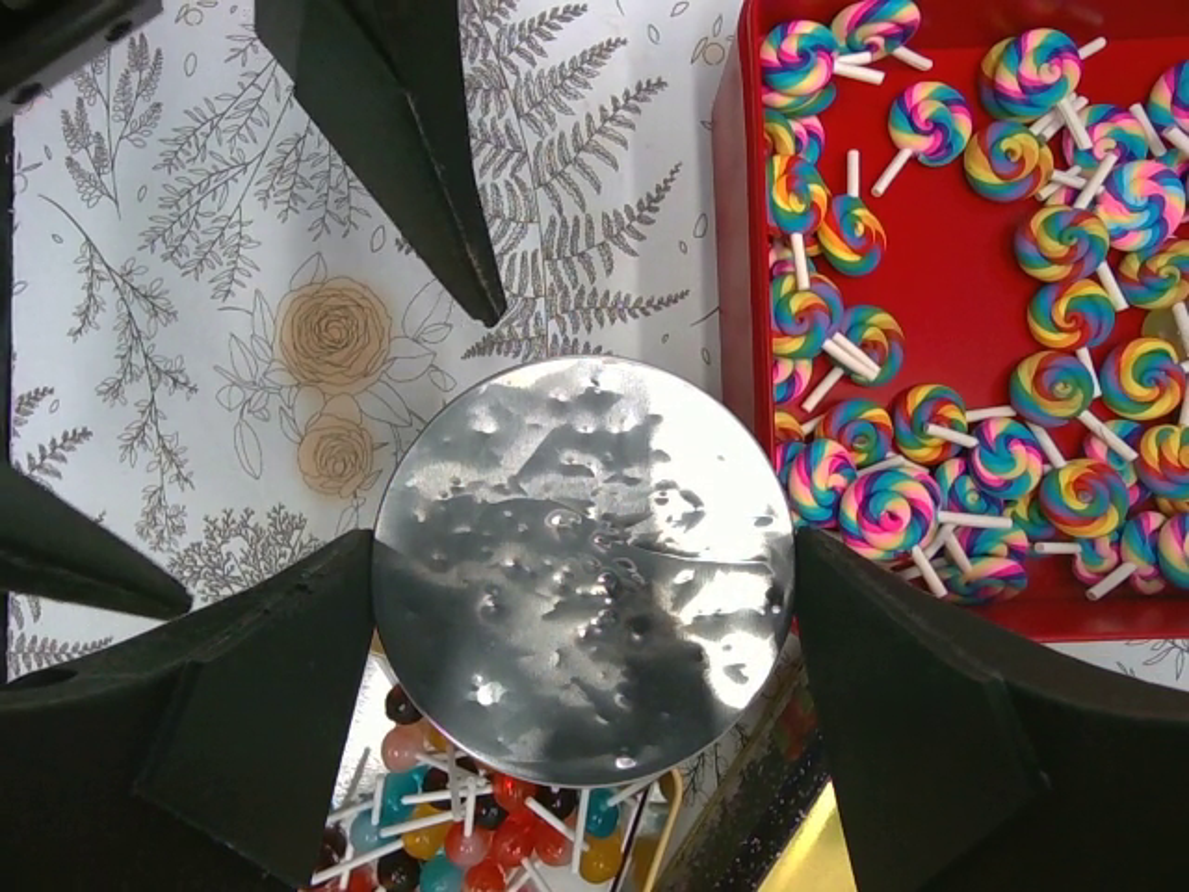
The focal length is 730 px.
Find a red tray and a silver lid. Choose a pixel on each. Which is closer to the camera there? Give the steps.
Red tray: at (952, 283), depth ≈ 23.9 cm
Silver lid: at (584, 575), depth ≈ 14.0 cm
Depths: 14.0 < 23.9
Closer to the camera: silver lid
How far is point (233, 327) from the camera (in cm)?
24.8
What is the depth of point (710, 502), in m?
0.14
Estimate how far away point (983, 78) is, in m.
0.23
